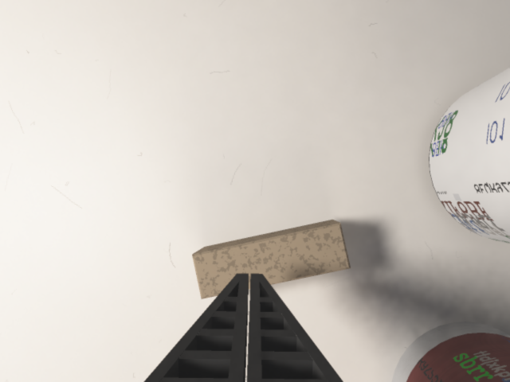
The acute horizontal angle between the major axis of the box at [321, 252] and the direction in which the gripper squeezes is 13 deg.
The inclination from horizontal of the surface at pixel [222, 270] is 0 deg.
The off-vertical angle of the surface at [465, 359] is 0 deg.
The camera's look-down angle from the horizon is 86 deg.
